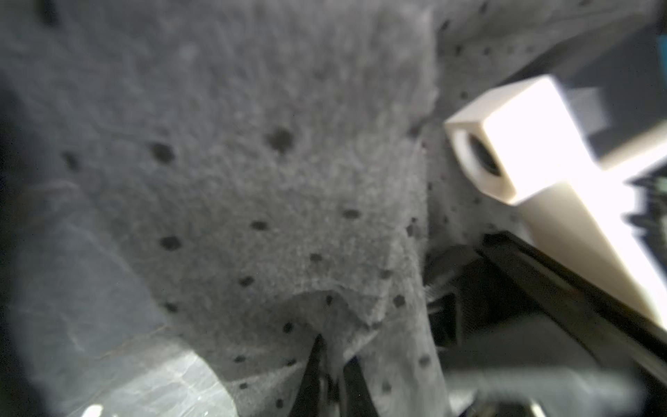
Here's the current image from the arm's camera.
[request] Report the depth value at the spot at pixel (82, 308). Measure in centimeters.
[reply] 7.7 cm
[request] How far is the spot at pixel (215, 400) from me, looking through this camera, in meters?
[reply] 0.106 m
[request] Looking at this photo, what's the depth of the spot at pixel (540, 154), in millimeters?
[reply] 66 mm
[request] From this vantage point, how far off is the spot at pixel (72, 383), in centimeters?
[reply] 8.0 cm
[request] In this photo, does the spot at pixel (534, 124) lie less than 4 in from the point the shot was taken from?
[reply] Yes
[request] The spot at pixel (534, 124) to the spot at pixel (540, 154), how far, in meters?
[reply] 0.008 m
